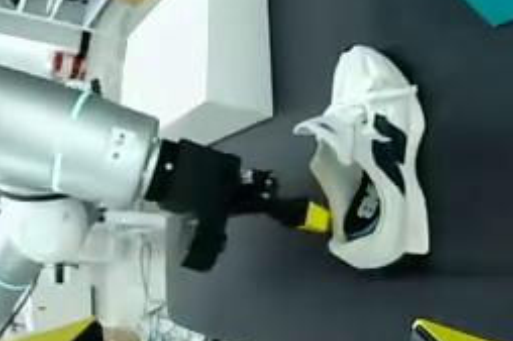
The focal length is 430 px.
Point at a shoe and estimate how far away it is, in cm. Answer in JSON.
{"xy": [378, 168], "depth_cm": 45.7}
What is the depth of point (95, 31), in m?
4.83
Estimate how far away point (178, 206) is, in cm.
38.6
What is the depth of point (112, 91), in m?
3.94
